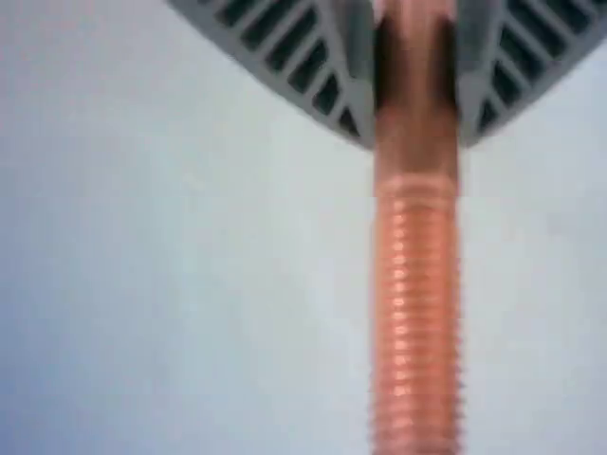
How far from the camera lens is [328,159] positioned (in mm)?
135

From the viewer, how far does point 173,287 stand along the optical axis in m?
0.160

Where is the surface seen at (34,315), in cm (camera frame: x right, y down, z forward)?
(-10.5, 3.4, 16.8)

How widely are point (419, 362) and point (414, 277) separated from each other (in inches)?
0.58

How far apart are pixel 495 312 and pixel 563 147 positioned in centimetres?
6.4

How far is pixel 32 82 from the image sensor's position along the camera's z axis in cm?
12.7

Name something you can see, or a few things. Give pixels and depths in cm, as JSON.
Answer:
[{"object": "threaded copper bolt", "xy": [416, 285], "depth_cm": 7.7}]

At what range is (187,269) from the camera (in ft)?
0.511

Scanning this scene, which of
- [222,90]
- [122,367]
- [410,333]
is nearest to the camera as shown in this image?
[410,333]

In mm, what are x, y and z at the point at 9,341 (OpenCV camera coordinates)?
(-120, 47, 175)

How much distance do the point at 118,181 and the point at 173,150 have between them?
2.2 cm

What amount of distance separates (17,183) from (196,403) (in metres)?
0.113

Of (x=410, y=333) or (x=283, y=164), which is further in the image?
(x=283, y=164)

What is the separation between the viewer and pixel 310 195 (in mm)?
141

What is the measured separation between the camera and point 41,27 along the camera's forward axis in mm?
119

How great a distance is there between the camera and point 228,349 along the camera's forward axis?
6.80 inches

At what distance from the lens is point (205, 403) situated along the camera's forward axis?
187mm
